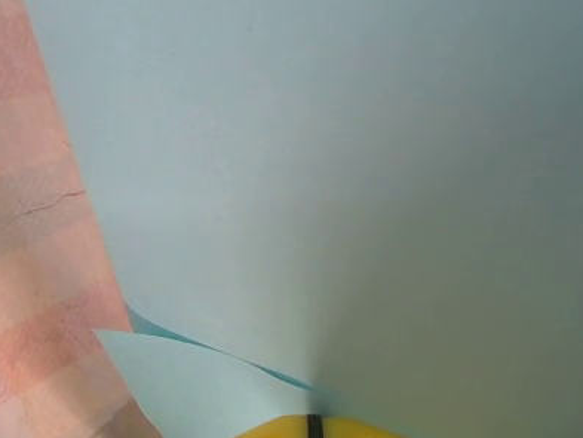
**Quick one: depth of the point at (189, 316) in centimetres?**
10.9 cm.

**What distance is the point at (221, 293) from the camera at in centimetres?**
9.7 cm.

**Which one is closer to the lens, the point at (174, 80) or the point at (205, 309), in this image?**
The point at (174, 80).

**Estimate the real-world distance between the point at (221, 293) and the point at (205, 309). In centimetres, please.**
0.8 cm.

